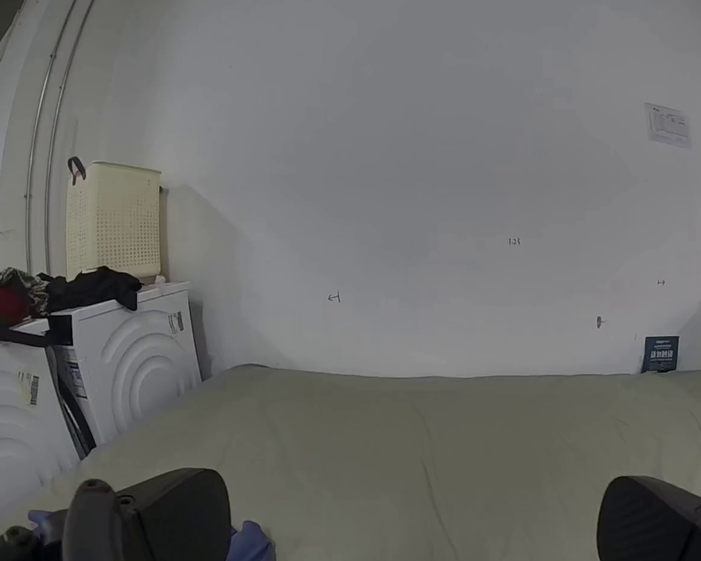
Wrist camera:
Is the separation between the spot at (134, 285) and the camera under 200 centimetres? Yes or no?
yes
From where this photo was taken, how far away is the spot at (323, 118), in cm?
Depth: 121.7 centimetres.
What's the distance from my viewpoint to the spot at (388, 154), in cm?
Approximately 116.2 centimetres.
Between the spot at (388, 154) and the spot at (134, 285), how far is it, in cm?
roughly 99.1 centimetres
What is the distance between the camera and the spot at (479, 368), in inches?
That's 44.4 inches.
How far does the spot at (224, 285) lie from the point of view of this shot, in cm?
Looks like 140.3 centimetres.
